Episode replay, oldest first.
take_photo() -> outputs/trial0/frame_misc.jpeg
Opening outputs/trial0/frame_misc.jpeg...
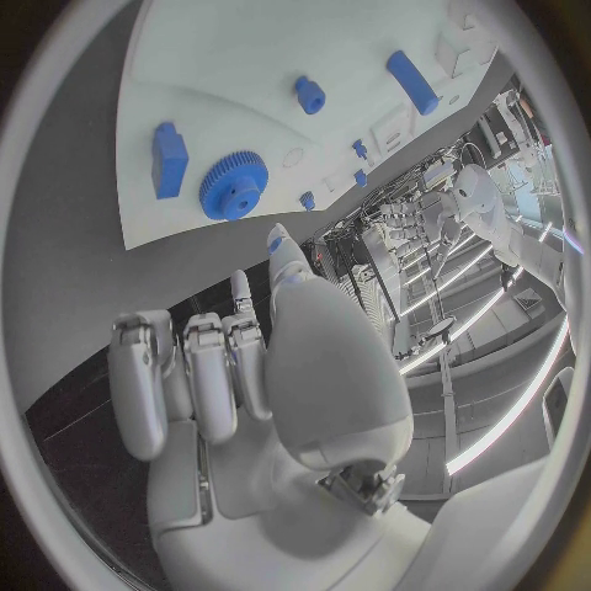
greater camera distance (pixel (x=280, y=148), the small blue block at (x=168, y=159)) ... Pixel (x=280, y=148)
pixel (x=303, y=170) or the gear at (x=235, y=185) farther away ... Pixel (x=303, y=170)
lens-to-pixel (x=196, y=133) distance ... 67 millimeters
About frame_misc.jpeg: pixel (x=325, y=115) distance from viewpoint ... 95 millimeters
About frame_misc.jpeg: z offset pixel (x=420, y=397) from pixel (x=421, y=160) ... 1979 millimeters
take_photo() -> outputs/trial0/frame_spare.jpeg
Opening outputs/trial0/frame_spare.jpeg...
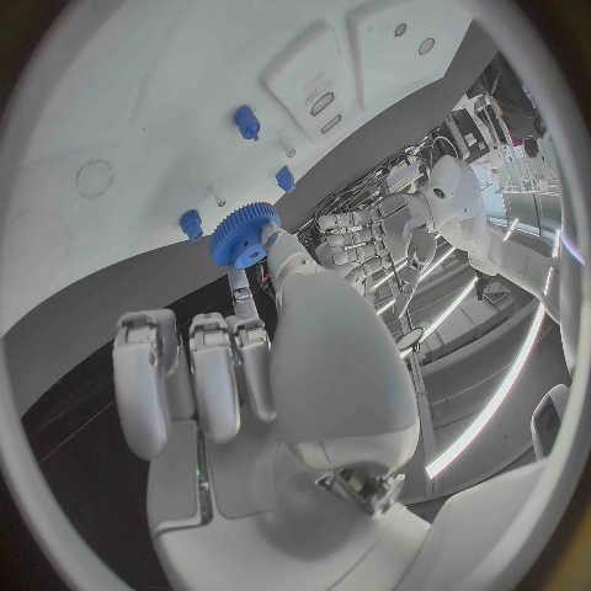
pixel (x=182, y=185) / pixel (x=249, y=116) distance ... 67 millimeters
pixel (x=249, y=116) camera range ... 83 millimeters
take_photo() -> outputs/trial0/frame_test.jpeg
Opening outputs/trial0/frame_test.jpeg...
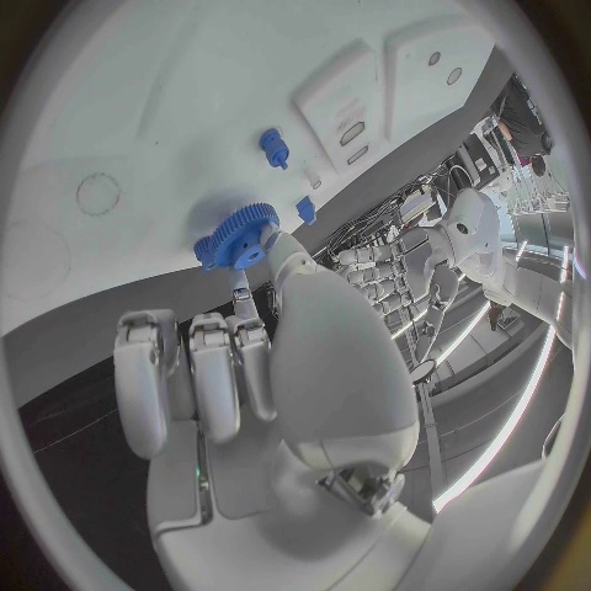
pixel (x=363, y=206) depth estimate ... 384 millimeters
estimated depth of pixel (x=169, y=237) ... 103 millimeters
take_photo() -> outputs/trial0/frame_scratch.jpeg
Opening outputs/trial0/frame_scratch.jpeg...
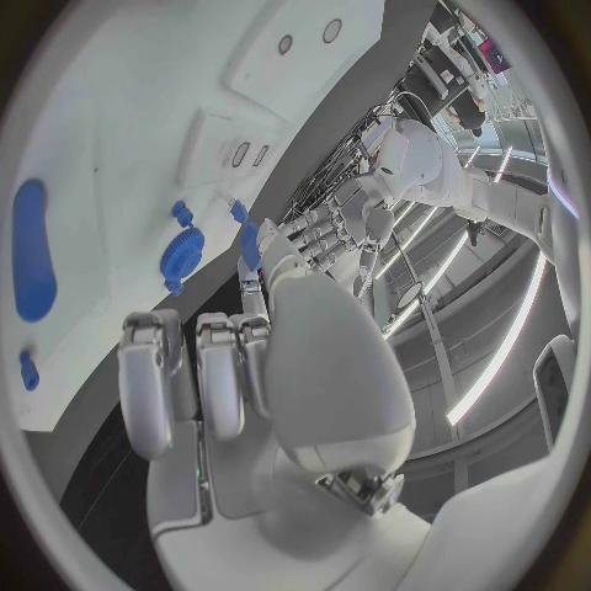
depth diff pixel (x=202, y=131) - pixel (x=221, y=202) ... -101 millimeters
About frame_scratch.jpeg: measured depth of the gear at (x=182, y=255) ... 157 millimeters
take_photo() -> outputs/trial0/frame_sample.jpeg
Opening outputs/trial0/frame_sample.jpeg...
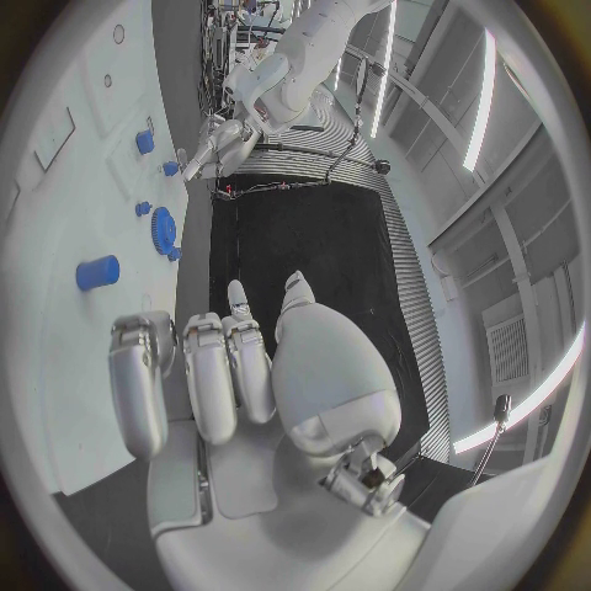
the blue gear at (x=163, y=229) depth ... 196 millimeters
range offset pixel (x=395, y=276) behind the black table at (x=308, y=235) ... 210 millimeters
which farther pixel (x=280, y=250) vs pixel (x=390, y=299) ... Pixel (x=390, y=299)
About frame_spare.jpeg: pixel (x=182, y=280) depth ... 289 millimeters
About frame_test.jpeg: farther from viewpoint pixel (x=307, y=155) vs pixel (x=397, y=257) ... Pixel (x=397, y=257)
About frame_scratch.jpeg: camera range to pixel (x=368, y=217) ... 218 millimeters
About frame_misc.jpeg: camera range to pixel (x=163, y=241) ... 140 millimeters
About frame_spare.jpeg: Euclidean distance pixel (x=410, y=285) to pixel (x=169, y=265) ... 325 millimeters
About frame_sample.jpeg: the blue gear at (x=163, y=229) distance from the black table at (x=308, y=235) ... 899 millimeters
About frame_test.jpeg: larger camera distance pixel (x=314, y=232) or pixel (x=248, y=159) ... Pixel (x=314, y=232)
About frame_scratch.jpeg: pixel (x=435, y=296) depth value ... 2754 millimeters
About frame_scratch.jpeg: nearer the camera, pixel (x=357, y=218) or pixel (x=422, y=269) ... Pixel (x=357, y=218)
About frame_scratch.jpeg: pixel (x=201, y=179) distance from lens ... 110 millimeters
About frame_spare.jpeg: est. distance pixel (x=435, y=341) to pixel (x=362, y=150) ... 4027 millimeters
